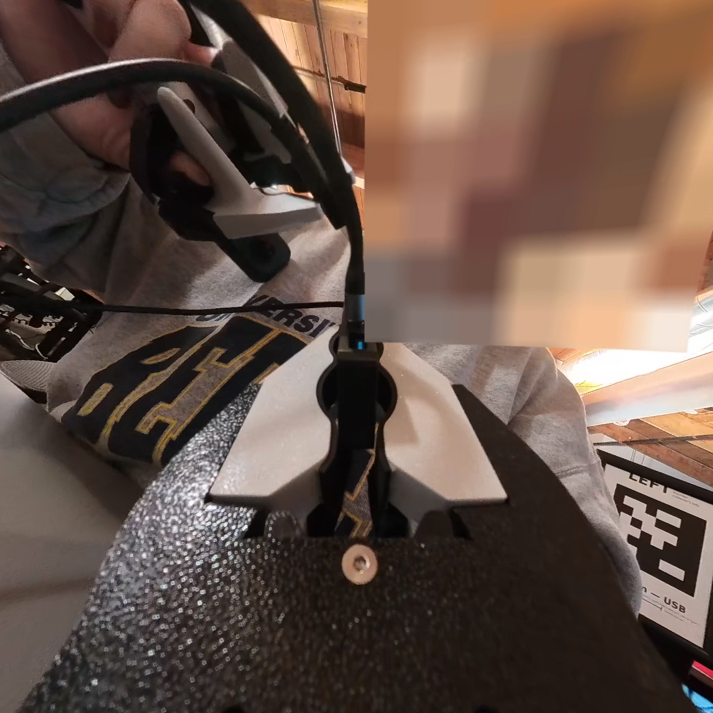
From the black-and-white marker board located at [663, 540] to the slim black USB hub located at [357, 389] it is 91.5 cm.
The scene depth at the slim black USB hub located at [357, 389] is 9.1 cm.
The camera sees the black-and-white marker board located at [663, 540] at a depth of 62.5 cm.
Looking at the point at [103, 116] and the point at [78, 323], the one further back is the point at [78, 323].
